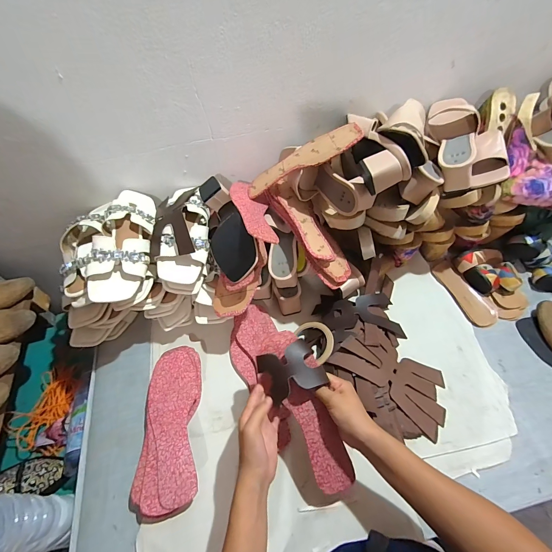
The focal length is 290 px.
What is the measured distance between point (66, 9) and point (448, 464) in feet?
2.977

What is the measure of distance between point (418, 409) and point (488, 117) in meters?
0.606

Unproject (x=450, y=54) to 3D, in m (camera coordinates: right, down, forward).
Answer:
(0.340, -0.433, 0.575)

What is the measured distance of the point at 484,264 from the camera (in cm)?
64.7

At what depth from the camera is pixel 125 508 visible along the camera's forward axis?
1.551 ft

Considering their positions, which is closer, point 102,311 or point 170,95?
point 170,95

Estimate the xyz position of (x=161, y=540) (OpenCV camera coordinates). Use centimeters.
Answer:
(-17.3, 39.9, 44.5)

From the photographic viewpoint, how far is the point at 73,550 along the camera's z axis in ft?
1.487

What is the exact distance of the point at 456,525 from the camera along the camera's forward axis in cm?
32.4

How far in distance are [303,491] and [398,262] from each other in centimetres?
49.6

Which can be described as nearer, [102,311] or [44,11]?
[44,11]

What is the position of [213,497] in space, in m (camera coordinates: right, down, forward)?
(-0.101, 0.356, 0.474)

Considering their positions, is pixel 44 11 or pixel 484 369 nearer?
pixel 44 11

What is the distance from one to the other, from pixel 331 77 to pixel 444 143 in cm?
24.9

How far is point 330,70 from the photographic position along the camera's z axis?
54.6cm

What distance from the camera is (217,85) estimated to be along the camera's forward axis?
0.524 m

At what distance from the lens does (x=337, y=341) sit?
560mm

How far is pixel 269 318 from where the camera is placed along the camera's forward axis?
639 mm

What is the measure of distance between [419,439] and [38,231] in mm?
879

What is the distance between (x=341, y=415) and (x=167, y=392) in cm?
31.9

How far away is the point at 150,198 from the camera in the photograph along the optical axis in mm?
643

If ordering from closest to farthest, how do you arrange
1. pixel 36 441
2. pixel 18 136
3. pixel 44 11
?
pixel 44 11 → pixel 18 136 → pixel 36 441

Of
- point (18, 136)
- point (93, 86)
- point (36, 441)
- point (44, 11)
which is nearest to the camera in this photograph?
point (44, 11)
